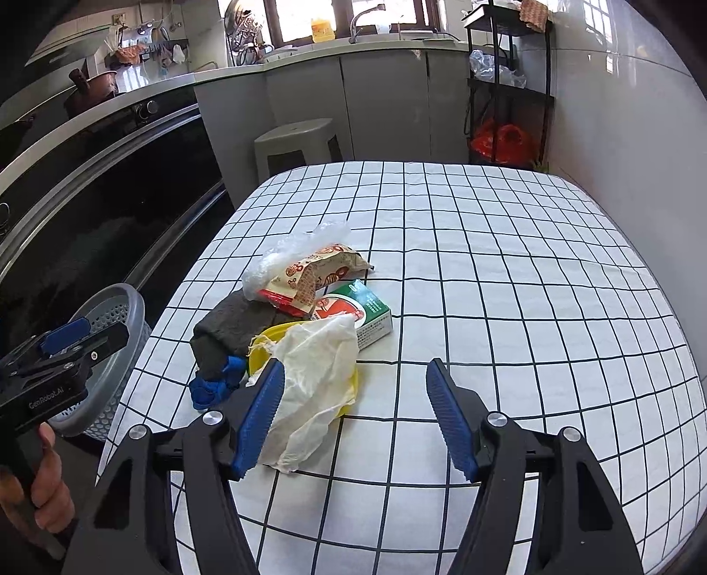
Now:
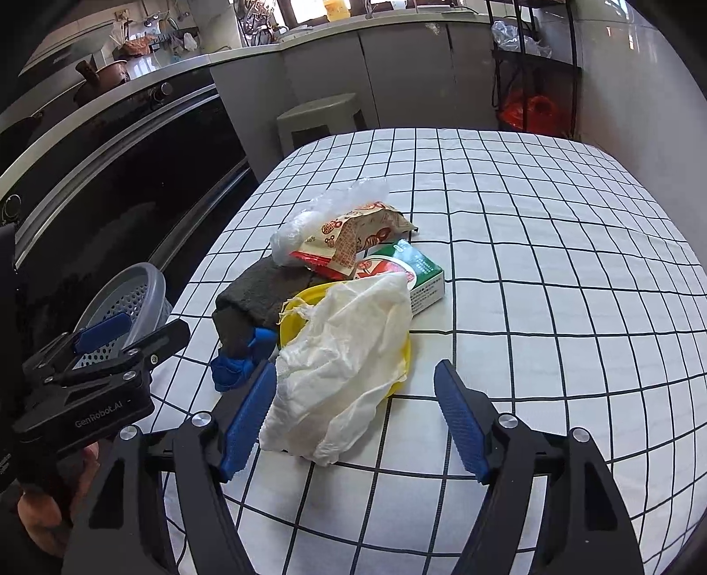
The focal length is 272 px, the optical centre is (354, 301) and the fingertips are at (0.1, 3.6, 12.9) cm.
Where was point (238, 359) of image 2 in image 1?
[213, 382]
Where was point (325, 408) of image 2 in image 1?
[285, 425]
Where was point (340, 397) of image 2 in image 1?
[297, 417]
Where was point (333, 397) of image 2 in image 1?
[292, 416]
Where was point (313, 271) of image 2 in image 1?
[277, 308]
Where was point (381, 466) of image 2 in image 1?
[335, 475]
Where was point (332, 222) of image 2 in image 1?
[295, 266]
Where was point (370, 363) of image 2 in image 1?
[321, 390]
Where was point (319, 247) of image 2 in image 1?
[283, 287]
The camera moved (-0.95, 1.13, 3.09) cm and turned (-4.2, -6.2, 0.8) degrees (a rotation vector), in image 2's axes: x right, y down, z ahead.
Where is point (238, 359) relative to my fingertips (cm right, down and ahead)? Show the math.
In image 1: (213, 382)
Lens distortion: too large to triangulate
Depth ≈ 18.8 cm
Right of the camera ≈ -8.7 cm
Down from the camera ≈ 4.4 cm
From the fingertips = (right, down, depth) - fingertips = (-8.7, 4.4, 18.8) - (0.1, 3.6, 12.9) = (-8.8, 0.8, 5.9) cm
Between the fingers? no
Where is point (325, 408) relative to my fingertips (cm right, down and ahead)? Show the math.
In image 1: (285, 425)
Lens distortion: too large to triangulate
Depth ≈ 11.9 cm
Right of the camera ≈ -1.4 cm
Down from the camera ≈ 4.9 cm
From the fingertips = (right, down, depth) - fingertips = (-1.4, 4.9, 11.9) - (0.1, 3.6, 12.9) = (-1.5, 1.3, -1.0) cm
Between the fingers? yes
